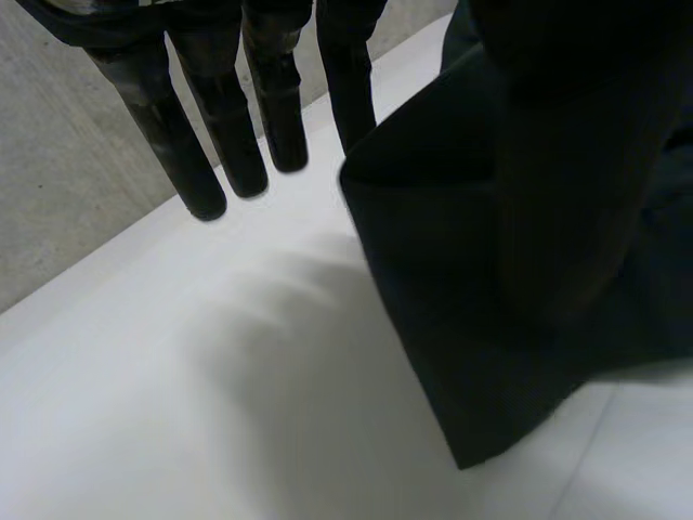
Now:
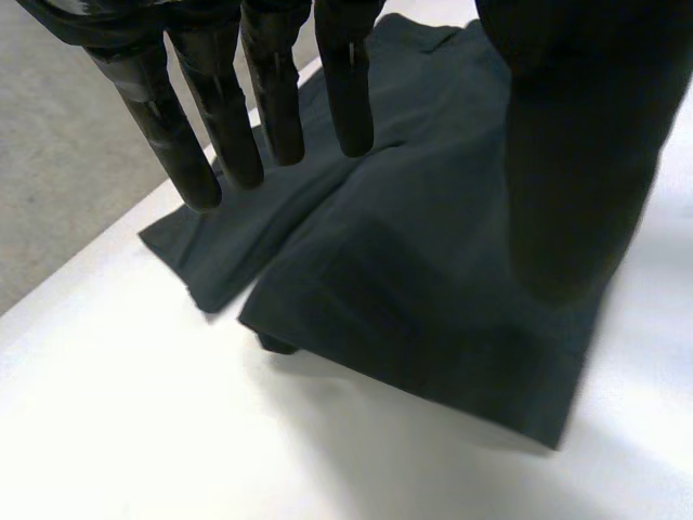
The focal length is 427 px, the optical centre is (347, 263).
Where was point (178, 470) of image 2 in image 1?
out of view
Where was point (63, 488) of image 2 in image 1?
out of view
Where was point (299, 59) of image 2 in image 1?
[310, 88]
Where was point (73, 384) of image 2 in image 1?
out of view
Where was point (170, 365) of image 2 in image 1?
out of view
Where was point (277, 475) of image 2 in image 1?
out of view
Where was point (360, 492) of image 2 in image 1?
out of view
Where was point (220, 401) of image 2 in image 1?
out of view
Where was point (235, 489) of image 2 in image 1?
out of view
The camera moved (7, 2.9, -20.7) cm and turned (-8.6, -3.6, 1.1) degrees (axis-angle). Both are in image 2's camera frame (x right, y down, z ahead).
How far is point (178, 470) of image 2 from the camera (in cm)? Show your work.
Match in image 1: out of view, so can't triangulate
Depth ≈ 35.7 cm
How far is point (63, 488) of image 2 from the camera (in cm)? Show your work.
Match in image 1: out of view, so can't triangulate
Depth ≈ 37.6 cm
